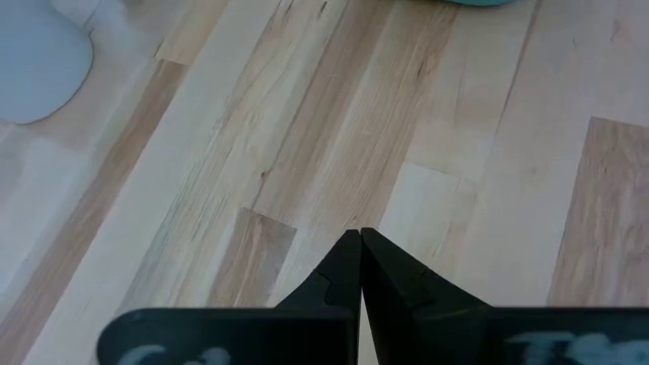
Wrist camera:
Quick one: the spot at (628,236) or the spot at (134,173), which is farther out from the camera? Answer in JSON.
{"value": "spot at (134,173)"}
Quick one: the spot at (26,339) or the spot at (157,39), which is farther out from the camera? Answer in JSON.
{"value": "spot at (157,39)"}
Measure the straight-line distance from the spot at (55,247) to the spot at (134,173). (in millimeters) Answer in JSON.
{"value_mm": 74}
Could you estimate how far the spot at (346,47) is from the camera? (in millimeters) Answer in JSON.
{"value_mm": 227}
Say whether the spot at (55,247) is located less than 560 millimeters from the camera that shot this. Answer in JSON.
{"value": true}
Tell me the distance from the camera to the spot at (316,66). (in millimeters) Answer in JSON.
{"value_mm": 227}
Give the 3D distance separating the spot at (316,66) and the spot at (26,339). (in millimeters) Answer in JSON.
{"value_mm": 260}
